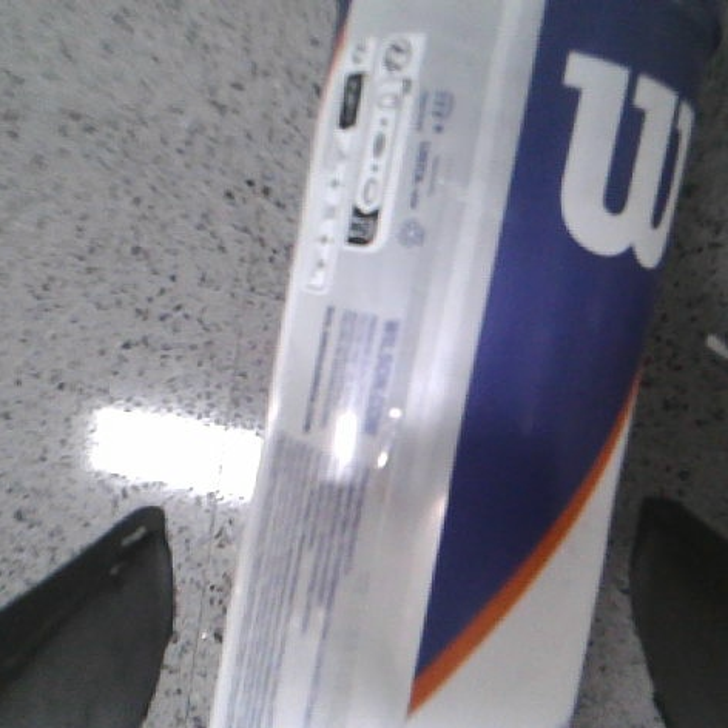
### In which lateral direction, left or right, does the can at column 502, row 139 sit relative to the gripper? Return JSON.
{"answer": "right"}

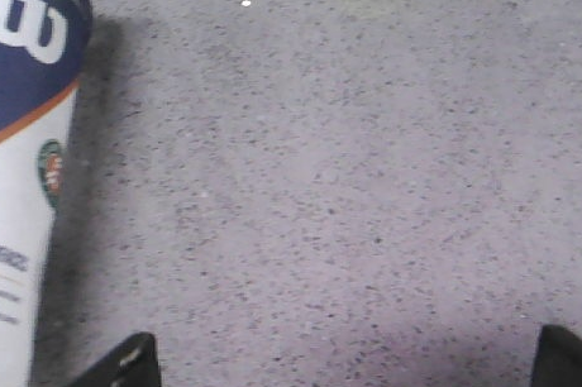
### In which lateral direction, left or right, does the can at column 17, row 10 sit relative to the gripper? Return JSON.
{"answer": "left"}

